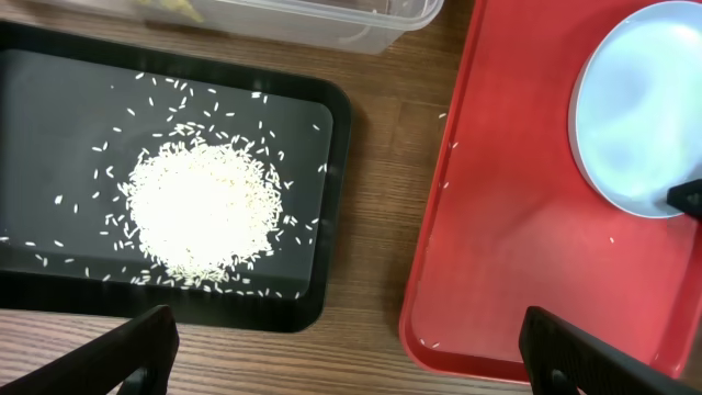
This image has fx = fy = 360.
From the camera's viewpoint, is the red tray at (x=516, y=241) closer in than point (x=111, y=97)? no
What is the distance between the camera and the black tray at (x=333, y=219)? 28.9 cm
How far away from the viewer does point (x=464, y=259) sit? 31.9 cm
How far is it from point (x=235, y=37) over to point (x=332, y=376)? 29.6 cm
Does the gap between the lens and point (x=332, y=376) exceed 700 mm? no
